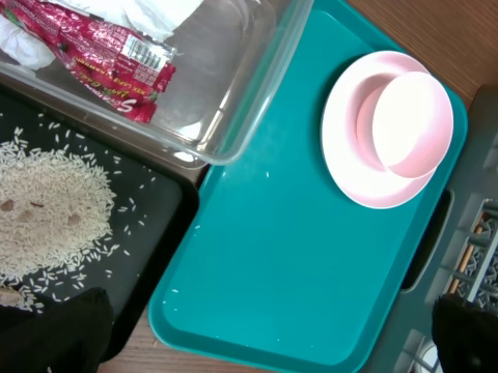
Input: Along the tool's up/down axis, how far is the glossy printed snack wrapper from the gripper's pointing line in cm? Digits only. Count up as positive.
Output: 4.3
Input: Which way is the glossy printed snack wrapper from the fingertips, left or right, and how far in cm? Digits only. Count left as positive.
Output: 12.5
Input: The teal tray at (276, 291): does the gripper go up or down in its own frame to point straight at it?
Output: down
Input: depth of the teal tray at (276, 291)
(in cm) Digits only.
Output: 40.0
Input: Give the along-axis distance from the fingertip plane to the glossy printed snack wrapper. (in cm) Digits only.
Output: 21.6
